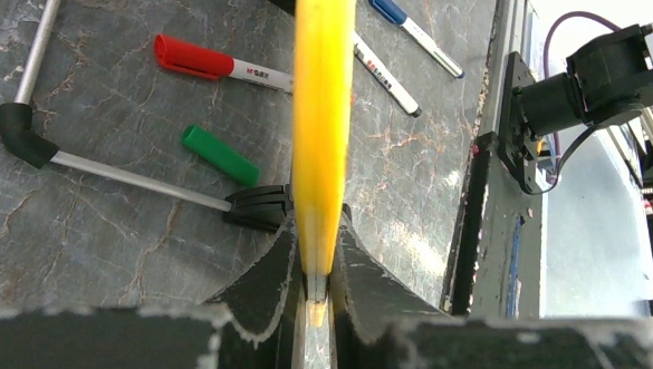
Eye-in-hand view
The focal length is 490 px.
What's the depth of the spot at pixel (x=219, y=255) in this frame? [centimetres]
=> 23.0 cm.
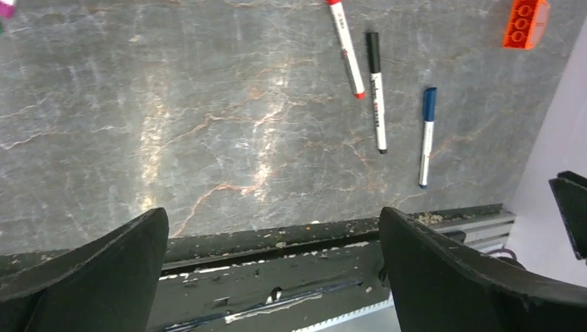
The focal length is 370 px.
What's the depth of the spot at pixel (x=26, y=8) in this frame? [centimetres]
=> 21.0 cm.
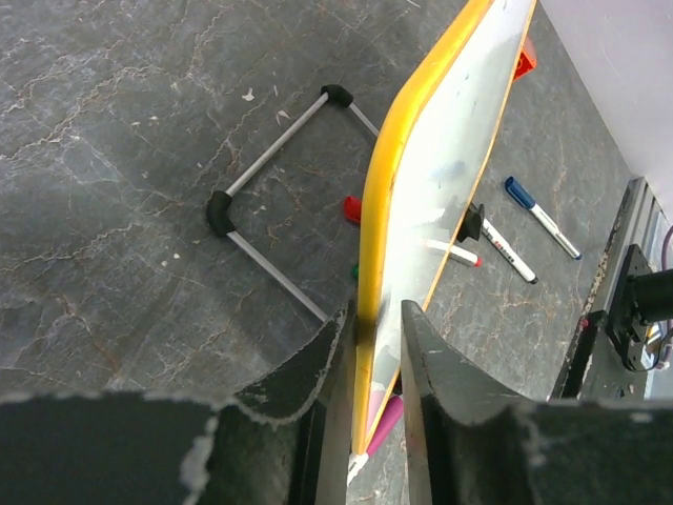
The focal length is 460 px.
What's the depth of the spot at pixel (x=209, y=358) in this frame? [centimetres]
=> 23.9 cm.
